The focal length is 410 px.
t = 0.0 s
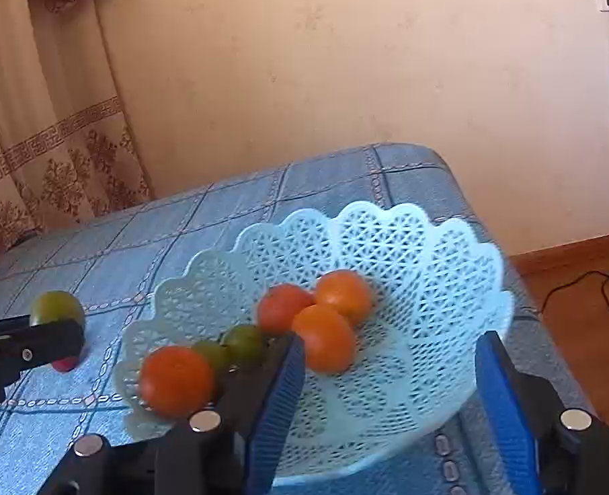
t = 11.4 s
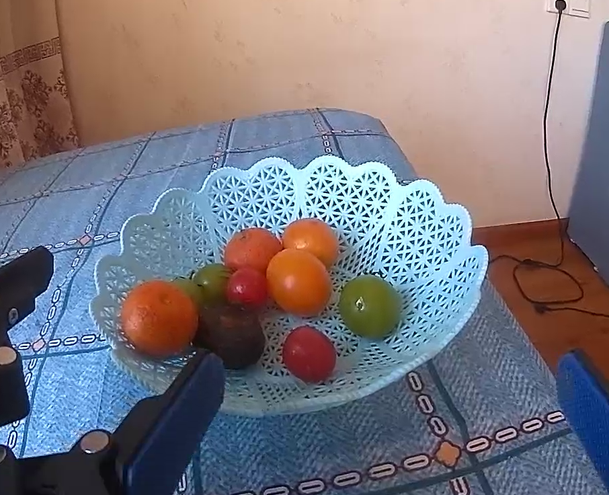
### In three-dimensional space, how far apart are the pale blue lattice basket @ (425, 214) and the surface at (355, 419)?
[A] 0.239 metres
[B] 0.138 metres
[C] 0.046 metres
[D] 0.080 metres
B

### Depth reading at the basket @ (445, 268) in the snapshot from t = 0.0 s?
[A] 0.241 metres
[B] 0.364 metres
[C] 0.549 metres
A

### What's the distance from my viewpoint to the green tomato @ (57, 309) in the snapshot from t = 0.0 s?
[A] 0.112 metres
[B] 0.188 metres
B

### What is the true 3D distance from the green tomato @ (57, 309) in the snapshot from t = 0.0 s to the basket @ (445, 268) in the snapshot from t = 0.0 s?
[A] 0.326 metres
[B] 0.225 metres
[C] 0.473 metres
B

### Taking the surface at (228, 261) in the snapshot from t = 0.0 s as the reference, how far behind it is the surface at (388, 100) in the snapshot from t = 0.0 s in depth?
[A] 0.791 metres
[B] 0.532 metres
A

